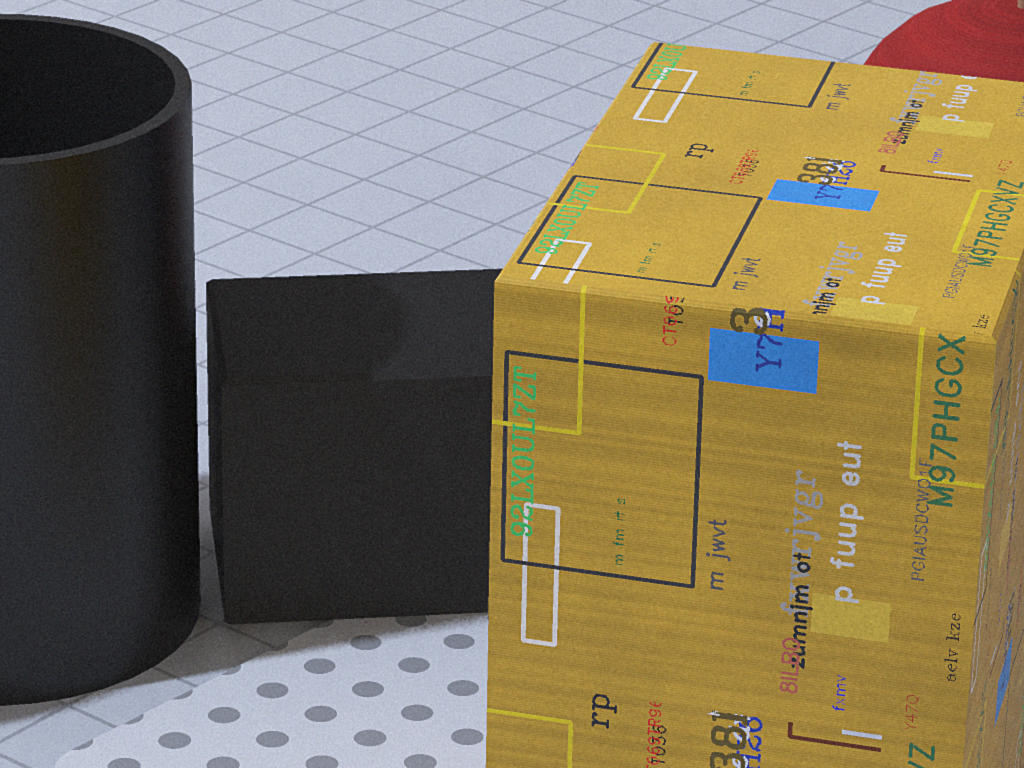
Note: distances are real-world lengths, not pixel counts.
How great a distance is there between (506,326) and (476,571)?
0.211m

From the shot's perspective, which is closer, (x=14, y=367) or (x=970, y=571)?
(x=970, y=571)

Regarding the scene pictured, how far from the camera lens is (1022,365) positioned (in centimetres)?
60.3

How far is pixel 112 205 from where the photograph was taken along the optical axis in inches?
28.52

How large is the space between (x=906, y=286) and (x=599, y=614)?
0.068 m

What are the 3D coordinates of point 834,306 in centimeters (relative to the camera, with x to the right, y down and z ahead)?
(4.6, -1.1, 57.0)

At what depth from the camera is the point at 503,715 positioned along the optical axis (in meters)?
0.608

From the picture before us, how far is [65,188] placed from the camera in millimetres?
717

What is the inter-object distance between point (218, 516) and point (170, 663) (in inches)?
1.34

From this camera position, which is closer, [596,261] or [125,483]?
[596,261]

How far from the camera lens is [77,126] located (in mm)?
784

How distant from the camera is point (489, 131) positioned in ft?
3.358

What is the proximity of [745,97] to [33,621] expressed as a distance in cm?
19.0

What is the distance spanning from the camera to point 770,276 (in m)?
0.579

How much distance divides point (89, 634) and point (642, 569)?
0.195 meters

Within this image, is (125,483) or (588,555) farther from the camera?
(125,483)

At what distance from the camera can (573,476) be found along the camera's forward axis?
58.8 centimetres

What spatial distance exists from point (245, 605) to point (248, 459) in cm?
3.2

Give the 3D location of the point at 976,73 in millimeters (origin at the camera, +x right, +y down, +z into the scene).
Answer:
(102, -68, 878)

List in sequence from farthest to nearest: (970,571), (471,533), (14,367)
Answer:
(471,533) → (14,367) → (970,571)

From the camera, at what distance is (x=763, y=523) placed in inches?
22.95

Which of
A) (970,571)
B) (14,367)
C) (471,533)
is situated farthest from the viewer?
(471,533)

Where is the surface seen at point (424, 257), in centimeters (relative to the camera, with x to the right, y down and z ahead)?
(-2.1, -3.0, 95.1)
